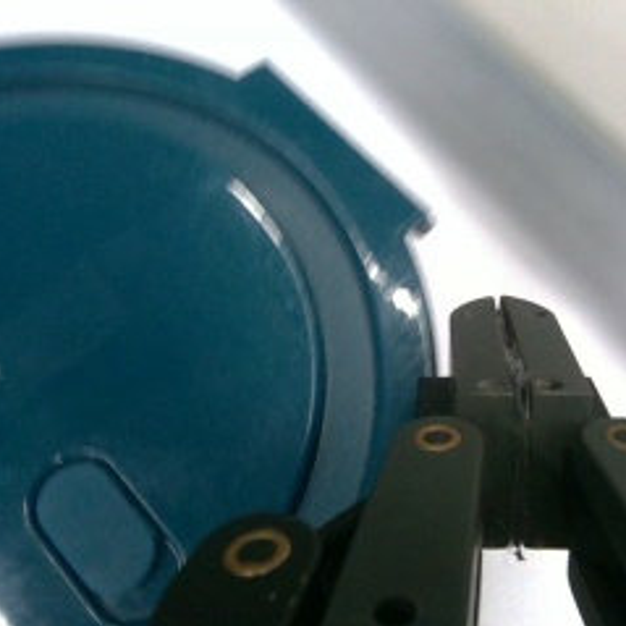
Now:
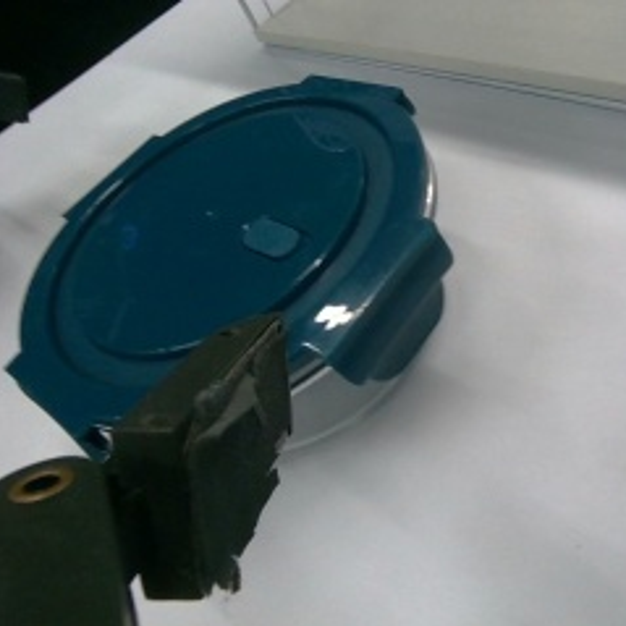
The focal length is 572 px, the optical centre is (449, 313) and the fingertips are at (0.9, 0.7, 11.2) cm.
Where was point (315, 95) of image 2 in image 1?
[264, 126]
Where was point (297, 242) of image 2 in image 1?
[148, 566]
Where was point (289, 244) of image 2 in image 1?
[131, 571]
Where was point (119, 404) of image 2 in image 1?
out of view
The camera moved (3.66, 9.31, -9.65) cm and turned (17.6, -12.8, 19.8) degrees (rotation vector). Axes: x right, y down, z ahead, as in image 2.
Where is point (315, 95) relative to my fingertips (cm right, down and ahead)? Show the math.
Same point in image 1: (264, 126)
Lens distortion: small
Corrected for the turn = (264, 126) rotated by (-17.6, 12.8, -19.8) degrees = (382, 356)
Parallax in y = 356 - 95 = 261 px
Pixels from centre = 356 - 313 = 43 px
Depth = (focal length * move down - pixels from centre * move ahead) / parallax = (572 * 9.31 - 43 * (-9.65)) / 261 = (5325.32 - (-414.95)) / 261 = 5740.27 / 261 = 22.0 cm
Right of the camera = (x - centre x) * depth / focal length = (315 - 449) * 22.0 / 572 = -5.2 cm
Down from the camera = (y - centre y) * depth / focal length = (95 - 313) * 22.0 / 572 = -8.4 cm
From the fingertips = (right, down, depth) - fingertips = (-5.2, -8.4, 22.0) - (0.9, 0.7, 11.2) = (-6.1, -9.1, 10.8) cm
Between the fingers? no
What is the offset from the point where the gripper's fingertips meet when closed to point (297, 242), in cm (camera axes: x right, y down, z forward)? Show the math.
Same point in image 1: (148, 566)
Lens distortion: small
Corrected for the turn = (148, 566) rotated by (-17.6, 12.8, -19.8) degrees = (393, 869)
Parallax in y = 869 - 242 = 627 px
Pixels from centre = 869 - 313 = 556 px
Depth = (focal length * move down - pixels from centre * move ahead) / parallax = (572 * 9.31 - 556 * (-9.65)) / 627 = (5325.32 - (-5365.4)) / 627 = 10690.72 / 627 = 17.1 cm
Right of the camera = (x - centre x) * depth / focal length = (297 - 449) * 17.1 / 572 = -4.5 cm
Down from the camera = (y - centre y) * depth / focal length = (242 - 313) * 17.1 / 572 = -2.1 cm
From the fingertips = (right, down, depth) - fingertips = (-4.5, -2.1, 17.1) - (0.9, 0.7, 11.2) = (-5.4, -2.8, 5.9) cm
Between the fingers? no
